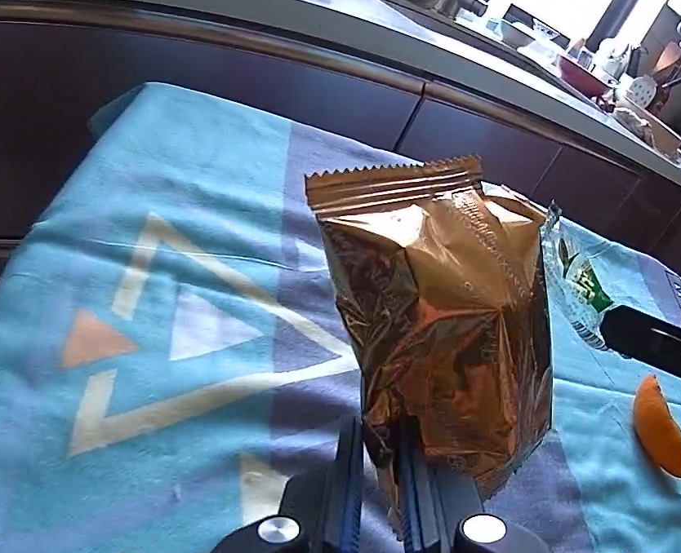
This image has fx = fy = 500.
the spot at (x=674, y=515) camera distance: 9.7 in
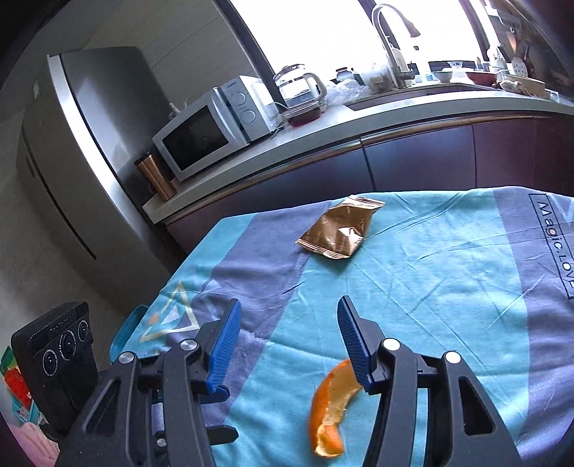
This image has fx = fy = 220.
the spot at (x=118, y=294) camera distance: 39.4 in
